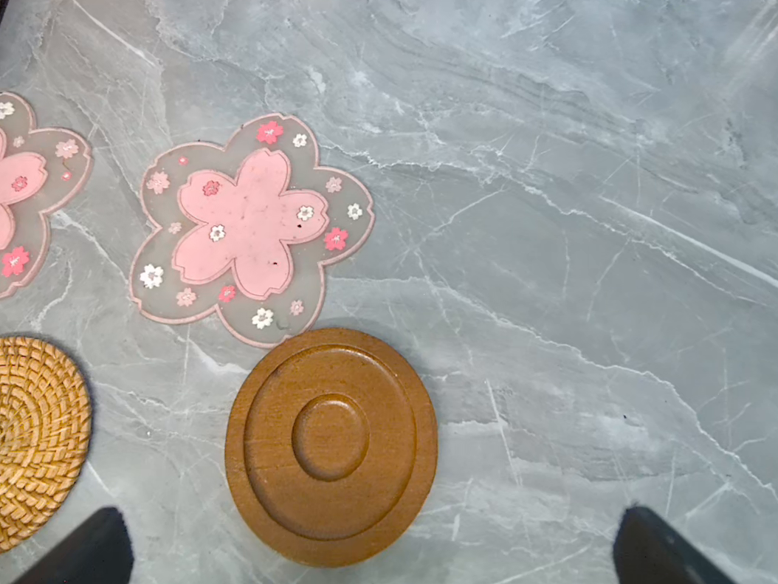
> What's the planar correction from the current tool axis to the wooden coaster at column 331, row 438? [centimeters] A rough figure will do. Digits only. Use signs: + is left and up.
[2, -12]
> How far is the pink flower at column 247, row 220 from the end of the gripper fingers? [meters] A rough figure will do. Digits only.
0.25
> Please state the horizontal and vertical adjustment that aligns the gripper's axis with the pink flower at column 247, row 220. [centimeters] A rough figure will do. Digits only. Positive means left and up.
[8, -4]
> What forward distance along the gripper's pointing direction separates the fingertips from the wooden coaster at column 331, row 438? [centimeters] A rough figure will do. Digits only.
13
